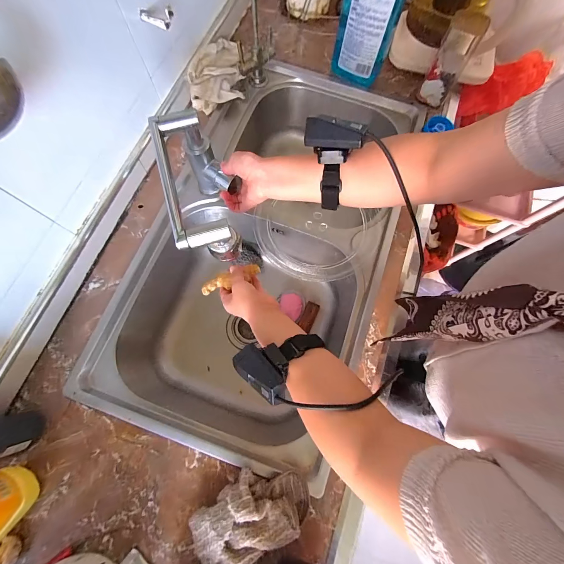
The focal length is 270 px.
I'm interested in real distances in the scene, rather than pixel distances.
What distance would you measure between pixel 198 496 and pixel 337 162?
19.48 inches

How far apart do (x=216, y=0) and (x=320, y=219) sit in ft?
1.726

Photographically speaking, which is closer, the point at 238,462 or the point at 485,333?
the point at 485,333

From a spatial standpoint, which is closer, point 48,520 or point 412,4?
point 48,520

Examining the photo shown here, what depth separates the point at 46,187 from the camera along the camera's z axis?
367 mm

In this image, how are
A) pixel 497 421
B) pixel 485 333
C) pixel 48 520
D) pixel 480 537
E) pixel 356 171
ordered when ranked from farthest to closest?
1. pixel 48 520
2. pixel 356 171
3. pixel 485 333
4. pixel 497 421
5. pixel 480 537

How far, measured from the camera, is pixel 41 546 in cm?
36.5

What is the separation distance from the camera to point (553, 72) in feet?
1.978

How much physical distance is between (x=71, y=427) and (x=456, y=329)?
54.0cm

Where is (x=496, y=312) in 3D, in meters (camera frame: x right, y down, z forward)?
(0.166, 0.024, 0.207)

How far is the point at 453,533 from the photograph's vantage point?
0.147 meters

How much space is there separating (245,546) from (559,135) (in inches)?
20.68

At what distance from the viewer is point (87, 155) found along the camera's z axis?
1.364 feet

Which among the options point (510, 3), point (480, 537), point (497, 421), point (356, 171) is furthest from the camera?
point (510, 3)

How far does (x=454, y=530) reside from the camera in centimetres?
14.7

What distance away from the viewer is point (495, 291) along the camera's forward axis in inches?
8.29

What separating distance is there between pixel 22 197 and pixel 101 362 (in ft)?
0.850

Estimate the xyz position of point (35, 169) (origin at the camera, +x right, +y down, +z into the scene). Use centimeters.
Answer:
(-31.8, -14.5, 34.5)

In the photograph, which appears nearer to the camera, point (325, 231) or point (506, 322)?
point (506, 322)

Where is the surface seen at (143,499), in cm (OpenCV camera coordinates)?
(-19.9, 31.4, 38.6)

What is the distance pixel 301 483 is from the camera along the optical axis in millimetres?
388

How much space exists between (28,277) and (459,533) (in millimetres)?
544

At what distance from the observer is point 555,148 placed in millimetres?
207
